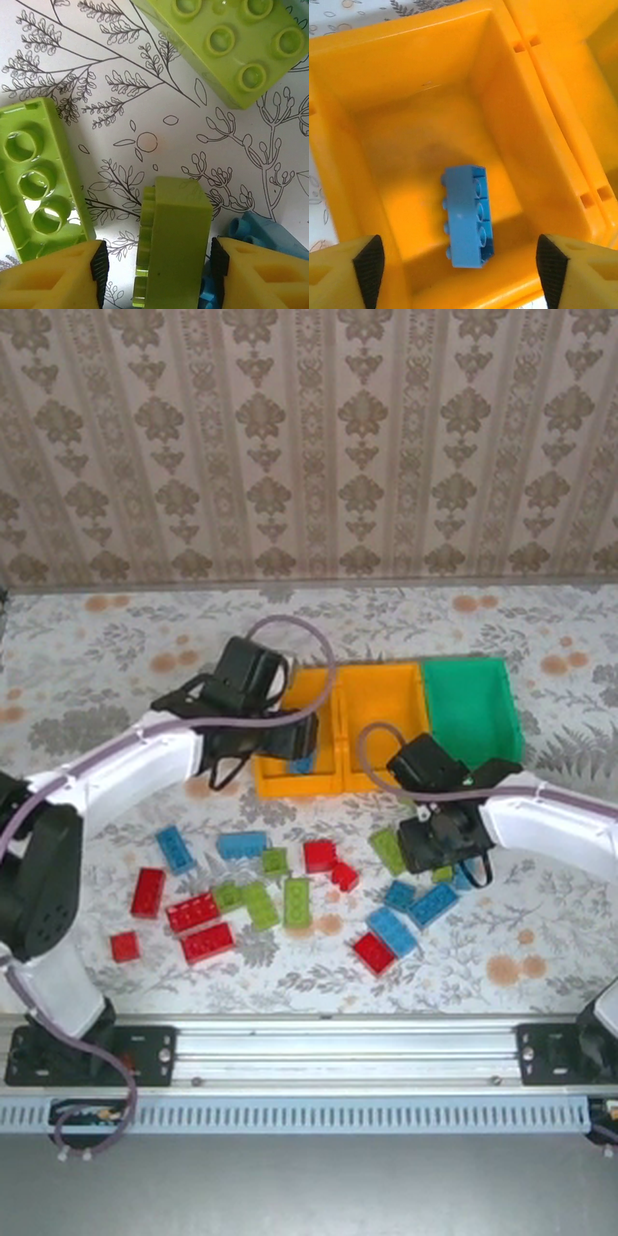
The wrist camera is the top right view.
1. Whats the length of the blue brick at (467, 215)
Use millimetres. Tell me briefly.
It measures roughly 64 mm.
2. Compute the depth of the blue brick at (467, 215) in camera coordinates. Use millimetres. Tell me briefly.
It's about 155 mm away.
